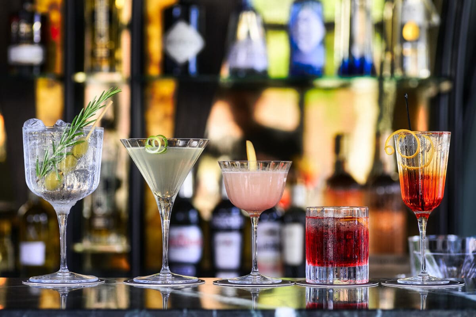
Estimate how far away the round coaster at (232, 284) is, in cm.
154.1
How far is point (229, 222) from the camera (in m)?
2.334
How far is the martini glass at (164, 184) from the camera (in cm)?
163.8
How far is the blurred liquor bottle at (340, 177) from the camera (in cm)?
243.2
